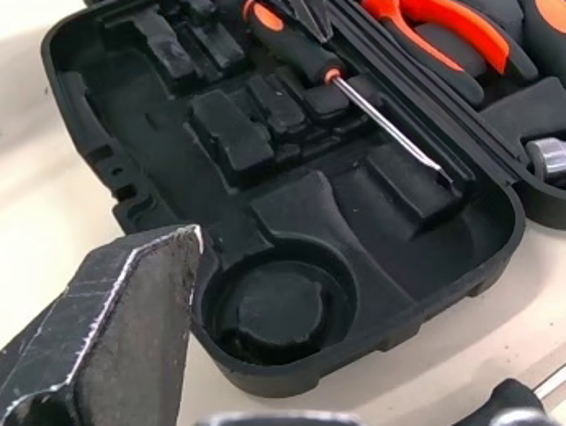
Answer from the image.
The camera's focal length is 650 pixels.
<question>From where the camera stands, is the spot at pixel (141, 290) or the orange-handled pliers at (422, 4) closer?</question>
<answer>The spot at pixel (141, 290), by the look of it.</answer>
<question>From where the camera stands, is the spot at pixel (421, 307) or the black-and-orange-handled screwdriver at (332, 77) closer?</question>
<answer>The spot at pixel (421, 307), by the look of it.</answer>
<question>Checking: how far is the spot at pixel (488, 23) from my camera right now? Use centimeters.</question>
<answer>Approximately 33.0 centimeters.</answer>
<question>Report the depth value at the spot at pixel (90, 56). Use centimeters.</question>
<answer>I'd say 35.8 centimeters.</answer>
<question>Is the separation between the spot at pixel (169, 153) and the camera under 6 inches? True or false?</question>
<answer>false</answer>
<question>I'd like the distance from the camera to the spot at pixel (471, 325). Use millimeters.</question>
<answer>I'd say 255 millimeters.</answer>
